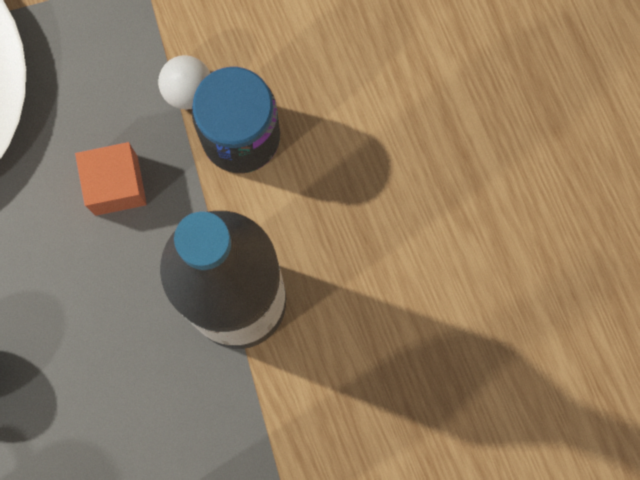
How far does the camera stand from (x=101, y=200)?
0.92 m

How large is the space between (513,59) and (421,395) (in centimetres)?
28.6

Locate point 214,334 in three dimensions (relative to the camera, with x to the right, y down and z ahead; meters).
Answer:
(-0.073, 0.065, 0.824)

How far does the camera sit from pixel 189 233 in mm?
656

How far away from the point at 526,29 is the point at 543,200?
0.14m

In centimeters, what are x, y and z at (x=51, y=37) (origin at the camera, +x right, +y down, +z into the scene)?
(-22.2, -16.7, 98.9)

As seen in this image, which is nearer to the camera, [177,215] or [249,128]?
[249,128]

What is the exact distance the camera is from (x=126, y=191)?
924 millimetres

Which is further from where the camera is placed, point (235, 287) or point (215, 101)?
point (215, 101)

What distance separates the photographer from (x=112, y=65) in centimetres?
98.5

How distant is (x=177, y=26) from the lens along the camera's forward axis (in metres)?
0.99

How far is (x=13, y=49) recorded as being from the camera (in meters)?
0.96

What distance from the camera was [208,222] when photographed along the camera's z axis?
0.66m

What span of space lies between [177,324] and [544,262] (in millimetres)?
297

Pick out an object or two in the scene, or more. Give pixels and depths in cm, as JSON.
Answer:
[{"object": "bottle", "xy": [224, 278], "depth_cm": 71.5}, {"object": "block", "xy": [110, 179], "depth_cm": 92.5}]

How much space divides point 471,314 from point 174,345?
23.7 centimetres

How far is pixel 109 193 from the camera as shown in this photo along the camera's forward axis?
924 millimetres

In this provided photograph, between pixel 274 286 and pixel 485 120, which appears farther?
pixel 485 120
